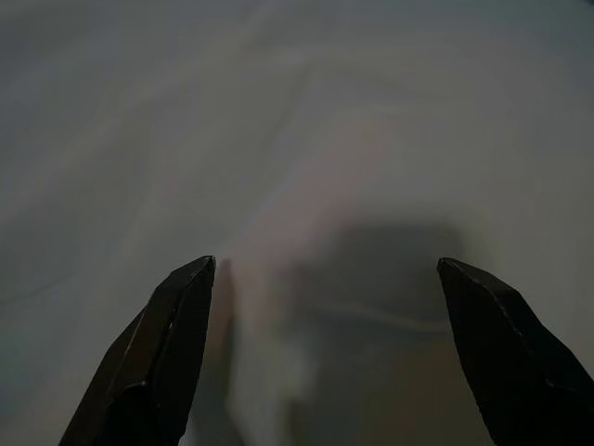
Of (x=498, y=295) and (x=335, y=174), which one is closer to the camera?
(x=498, y=295)

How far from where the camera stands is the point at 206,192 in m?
0.137

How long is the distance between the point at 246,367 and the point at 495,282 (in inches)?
2.90

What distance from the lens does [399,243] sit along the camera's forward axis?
125 mm

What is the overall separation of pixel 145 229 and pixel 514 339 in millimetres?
111

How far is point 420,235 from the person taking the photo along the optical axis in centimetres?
12.6

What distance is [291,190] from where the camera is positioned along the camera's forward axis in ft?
0.434

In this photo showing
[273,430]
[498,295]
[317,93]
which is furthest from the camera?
[317,93]

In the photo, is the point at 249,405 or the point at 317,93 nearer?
the point at 249,405

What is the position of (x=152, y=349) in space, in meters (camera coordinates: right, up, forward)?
(-0.026, -0.025, 0.071)

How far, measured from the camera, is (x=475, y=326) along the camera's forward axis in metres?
0.088

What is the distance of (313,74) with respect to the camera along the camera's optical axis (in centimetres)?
15.2

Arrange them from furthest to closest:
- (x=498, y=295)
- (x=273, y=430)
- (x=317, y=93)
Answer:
(x=317, y=93) > (x=273, y=430) > (x=498, y=295)

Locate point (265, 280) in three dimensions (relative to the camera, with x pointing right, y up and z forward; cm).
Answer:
(-0.9, -2.1, 12.3)

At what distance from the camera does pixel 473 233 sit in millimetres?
125

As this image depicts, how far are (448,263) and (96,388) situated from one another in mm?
89

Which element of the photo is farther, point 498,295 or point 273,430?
point 273,430

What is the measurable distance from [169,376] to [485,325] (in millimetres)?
68

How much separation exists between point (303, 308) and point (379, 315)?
0.024m

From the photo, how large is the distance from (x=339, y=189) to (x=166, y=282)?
66 mm

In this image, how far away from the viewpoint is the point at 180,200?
0.136 meters

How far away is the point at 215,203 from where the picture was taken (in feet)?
0.443

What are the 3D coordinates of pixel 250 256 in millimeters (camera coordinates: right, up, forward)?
(-14, -13, 126)
